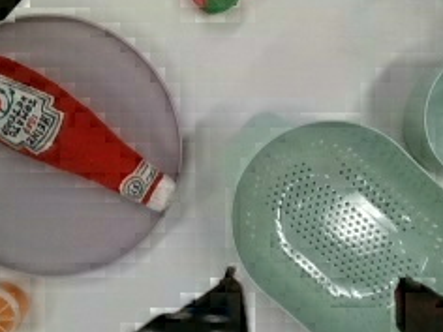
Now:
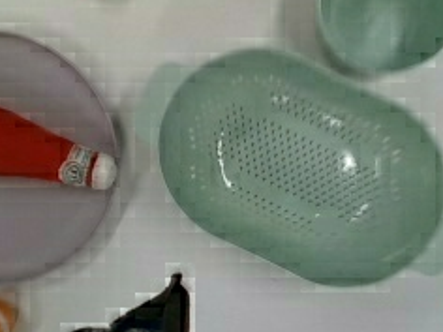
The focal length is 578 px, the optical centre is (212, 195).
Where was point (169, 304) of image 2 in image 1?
on the gripper
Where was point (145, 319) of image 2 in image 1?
on the gripper
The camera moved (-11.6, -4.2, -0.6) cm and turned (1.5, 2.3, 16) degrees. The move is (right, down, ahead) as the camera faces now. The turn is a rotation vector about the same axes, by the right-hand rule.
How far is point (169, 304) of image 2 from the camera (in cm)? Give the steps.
Match in image 1: it moves with the camera, so can't triangulate
Estimated depth ~ 13.9 cm
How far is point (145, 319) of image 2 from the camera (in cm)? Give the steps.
Match in image 1: it moves with the camera, so can't triangulate
Estimated depth ~ 13.1 cm
